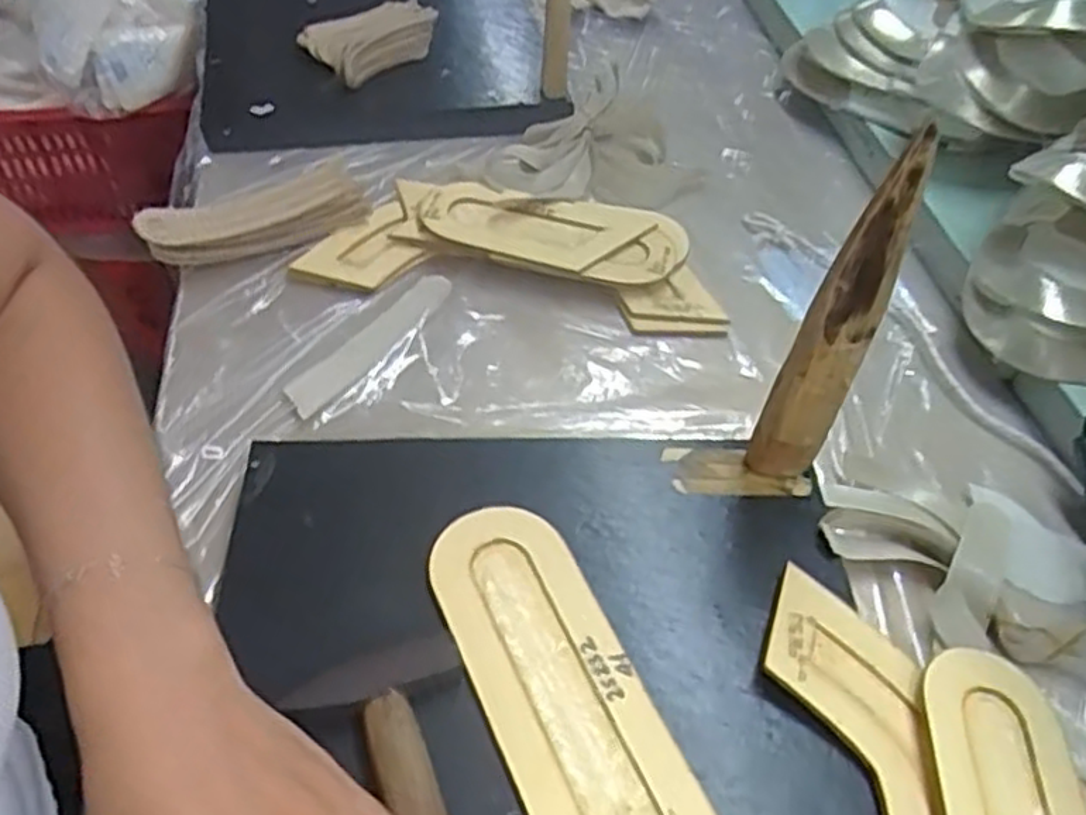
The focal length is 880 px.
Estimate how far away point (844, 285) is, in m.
0.402
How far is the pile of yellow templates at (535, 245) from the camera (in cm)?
61.1
